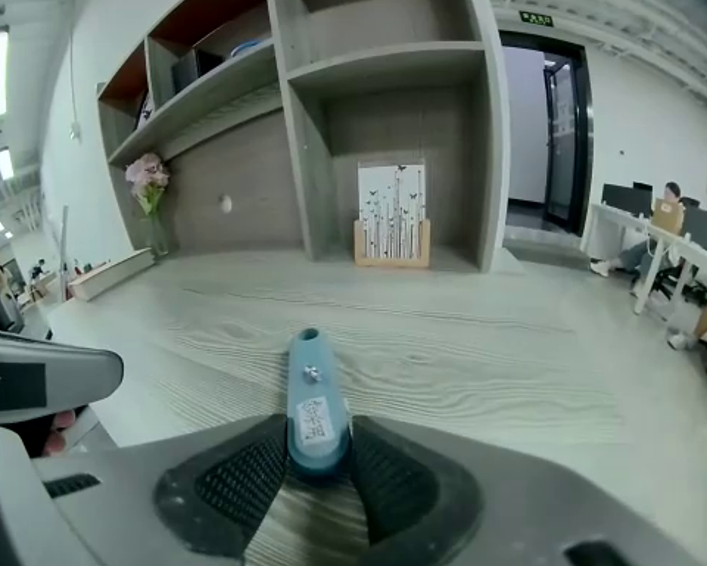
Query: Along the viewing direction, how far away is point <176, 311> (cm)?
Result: It's 22.8 cm away.
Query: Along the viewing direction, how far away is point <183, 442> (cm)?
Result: It's 5.1 cm away.
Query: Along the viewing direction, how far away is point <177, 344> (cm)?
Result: It's 17.1 cm away.
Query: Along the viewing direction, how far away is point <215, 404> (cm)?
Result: It's 11.5 cm away.
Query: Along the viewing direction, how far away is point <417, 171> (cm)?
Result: It's 28.9 cm away.
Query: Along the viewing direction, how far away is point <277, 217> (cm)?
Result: It's 48.1 cm away.
